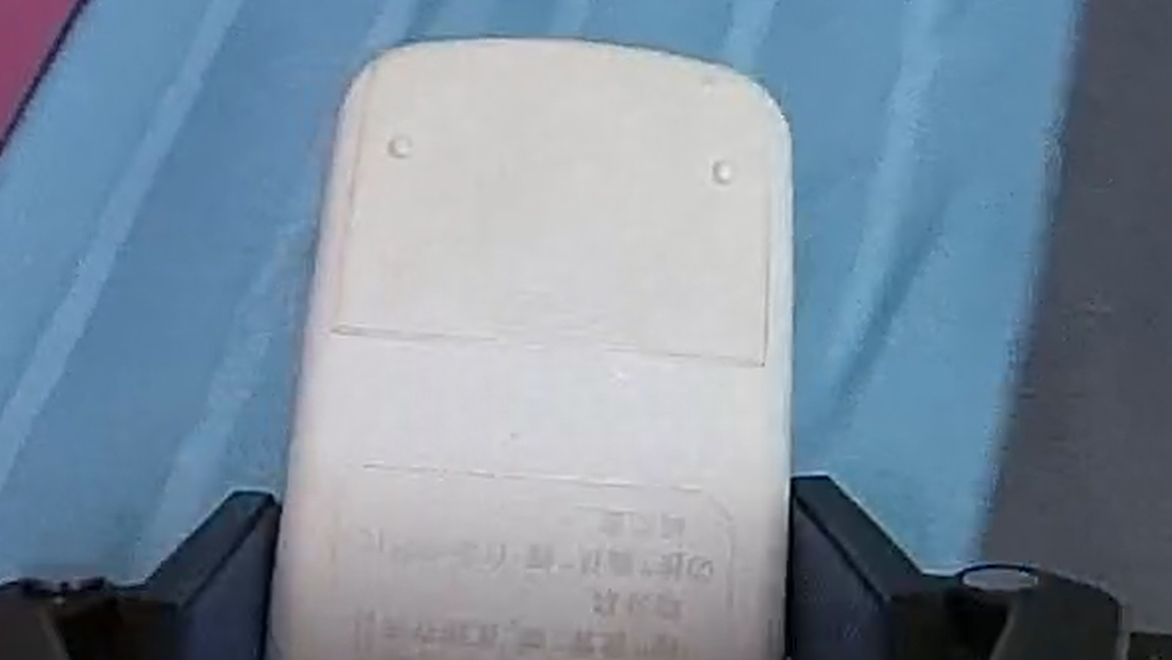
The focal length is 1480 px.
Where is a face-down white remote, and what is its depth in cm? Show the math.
Location: (555, 404)
Endpoints: (287, 479), (789, 504)
Size in pixels = √((789 - 287)² + (504 - 479)²) = 503 px
Physical size ≈ 4.4 cm
Distance from the camera = focal length × physical size / size in pixels = 1480 × 4.4 / 503 = 12.9 cm
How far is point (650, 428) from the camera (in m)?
0.128
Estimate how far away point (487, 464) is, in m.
0.127
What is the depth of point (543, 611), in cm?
12.1
